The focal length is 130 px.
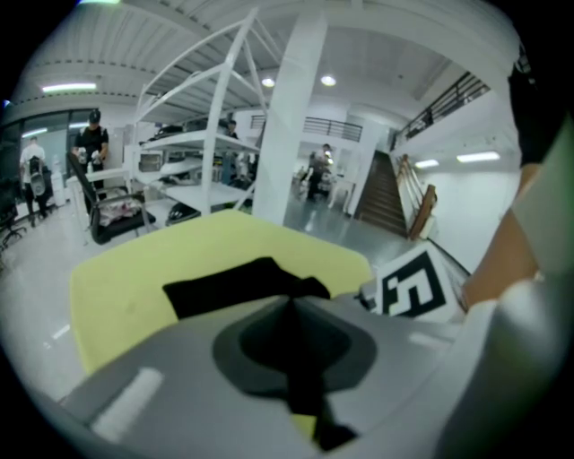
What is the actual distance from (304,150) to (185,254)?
6.958m

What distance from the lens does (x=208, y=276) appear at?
246mm

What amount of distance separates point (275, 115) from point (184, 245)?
3.438 ft

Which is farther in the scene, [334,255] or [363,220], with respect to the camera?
[363,220]

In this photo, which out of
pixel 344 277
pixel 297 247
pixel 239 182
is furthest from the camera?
pixel 239 182

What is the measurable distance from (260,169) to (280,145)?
241mm

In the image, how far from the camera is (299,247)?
430 mm

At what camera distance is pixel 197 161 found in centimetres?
109.8

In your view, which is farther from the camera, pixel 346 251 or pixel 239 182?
pixel 239 182

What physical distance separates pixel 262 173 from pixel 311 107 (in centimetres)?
697.3

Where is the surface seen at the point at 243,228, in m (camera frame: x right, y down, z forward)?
(-0.161, -0.005, 0.471)

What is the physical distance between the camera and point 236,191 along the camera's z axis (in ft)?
3.969

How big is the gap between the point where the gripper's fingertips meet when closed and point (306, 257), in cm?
28.9

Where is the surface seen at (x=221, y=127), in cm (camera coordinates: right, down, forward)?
(-344.0, -522.9, 552.0)

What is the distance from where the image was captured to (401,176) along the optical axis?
131.80 inches

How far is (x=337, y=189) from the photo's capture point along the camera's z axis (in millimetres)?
2984

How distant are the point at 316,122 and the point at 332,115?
857 millimetres

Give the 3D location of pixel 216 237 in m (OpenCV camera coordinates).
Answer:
(-0.219, 0.023, 0.384)

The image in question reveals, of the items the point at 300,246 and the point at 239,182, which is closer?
the point at 300,246

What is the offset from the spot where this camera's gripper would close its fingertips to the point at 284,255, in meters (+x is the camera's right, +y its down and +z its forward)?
(-0.018, 0.022, 0.271)

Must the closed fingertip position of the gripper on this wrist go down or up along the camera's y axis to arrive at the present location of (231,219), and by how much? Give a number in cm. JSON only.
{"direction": "up", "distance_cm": 9.5}

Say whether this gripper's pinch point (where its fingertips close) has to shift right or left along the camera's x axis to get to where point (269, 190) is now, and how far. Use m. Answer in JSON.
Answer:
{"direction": "left", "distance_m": 0.158}

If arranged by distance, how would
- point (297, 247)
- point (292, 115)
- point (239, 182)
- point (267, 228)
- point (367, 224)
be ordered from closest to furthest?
point (297, 247)
point (267, 228)
point (292, 115)
point (239, 182)
point (367, 224)

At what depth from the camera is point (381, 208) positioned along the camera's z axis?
2873 mm

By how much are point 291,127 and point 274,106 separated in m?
0.214

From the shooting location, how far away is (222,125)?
5548 millimetres

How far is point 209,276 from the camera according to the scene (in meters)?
0.247
